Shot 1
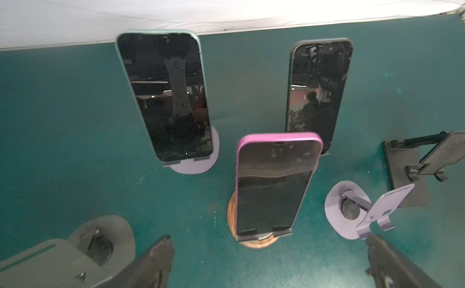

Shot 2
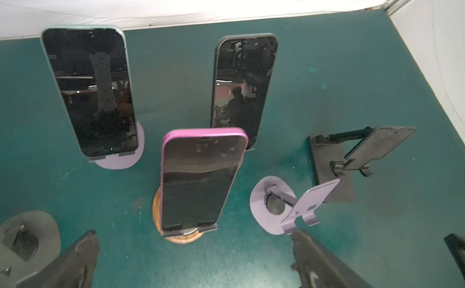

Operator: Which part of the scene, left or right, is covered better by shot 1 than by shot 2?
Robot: left
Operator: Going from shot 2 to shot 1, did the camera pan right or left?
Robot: left
